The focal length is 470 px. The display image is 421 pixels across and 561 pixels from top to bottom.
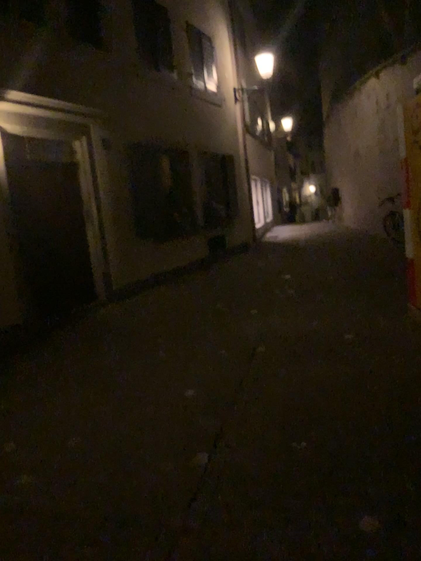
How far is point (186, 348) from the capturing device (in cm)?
445

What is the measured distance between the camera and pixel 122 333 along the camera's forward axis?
4.95 metres

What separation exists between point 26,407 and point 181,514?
1.78 metres

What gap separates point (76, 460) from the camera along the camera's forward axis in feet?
9.36

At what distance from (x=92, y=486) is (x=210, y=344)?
2154 mm

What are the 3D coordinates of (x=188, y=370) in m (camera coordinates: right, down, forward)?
(-0.18, 0.81, 3.97)

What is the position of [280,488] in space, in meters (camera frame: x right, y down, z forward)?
(0.36, 1.07, 2.36)

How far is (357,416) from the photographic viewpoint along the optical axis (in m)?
2.98

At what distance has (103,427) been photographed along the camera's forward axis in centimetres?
322

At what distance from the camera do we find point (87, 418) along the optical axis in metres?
3.34

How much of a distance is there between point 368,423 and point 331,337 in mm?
1701

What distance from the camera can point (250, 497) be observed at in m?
2.33

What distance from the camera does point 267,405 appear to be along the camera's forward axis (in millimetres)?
3334

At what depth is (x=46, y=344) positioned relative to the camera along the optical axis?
472cm

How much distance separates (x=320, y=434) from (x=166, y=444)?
0.94m

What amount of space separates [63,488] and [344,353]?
2528 millimetres

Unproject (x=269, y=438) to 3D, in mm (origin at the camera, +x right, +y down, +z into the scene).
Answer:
(366, 997, 2875)
